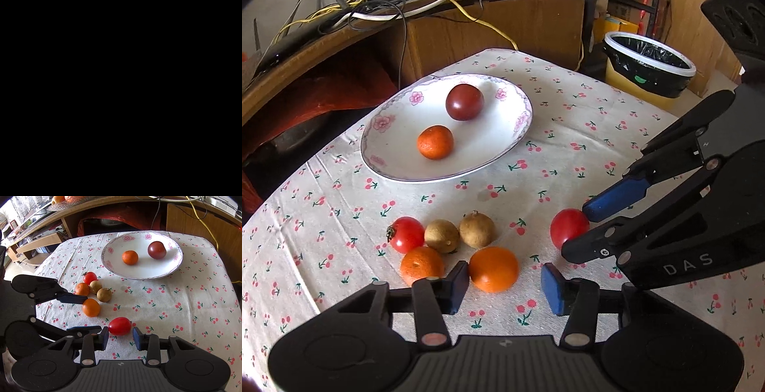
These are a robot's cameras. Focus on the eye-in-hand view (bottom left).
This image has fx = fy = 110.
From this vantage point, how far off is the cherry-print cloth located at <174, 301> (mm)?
182 mm or so.
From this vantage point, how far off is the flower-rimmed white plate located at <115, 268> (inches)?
The flower-rimmed white plate located at <115, 268> sits about 8.8 in away.
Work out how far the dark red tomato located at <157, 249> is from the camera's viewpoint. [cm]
It's 20.2 cm away.
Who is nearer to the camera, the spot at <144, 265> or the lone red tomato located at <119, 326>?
Pretty sure it's the lone red tomato located at <119, 326>.
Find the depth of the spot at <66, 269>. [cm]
Looks like 27.1 cm.
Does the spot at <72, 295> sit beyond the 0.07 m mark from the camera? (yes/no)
yes
